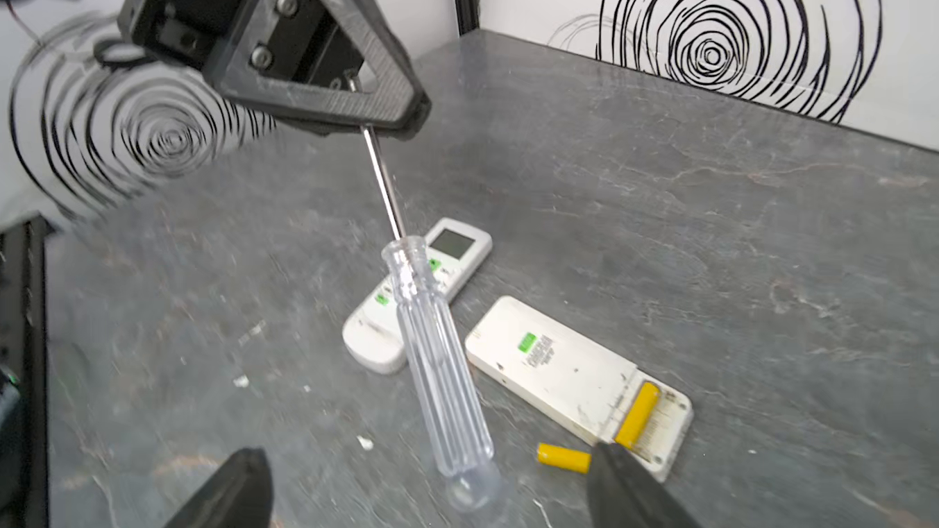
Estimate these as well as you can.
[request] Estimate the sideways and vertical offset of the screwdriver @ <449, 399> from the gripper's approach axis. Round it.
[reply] It's 1 cm right and 2 cm down in the gripper's frame.
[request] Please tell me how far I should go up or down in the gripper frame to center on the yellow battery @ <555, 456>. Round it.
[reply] The gripper should go 16 cm down.
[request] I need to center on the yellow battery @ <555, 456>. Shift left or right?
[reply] Going by the photo, right.
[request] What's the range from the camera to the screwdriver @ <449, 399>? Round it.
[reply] 13 cm.
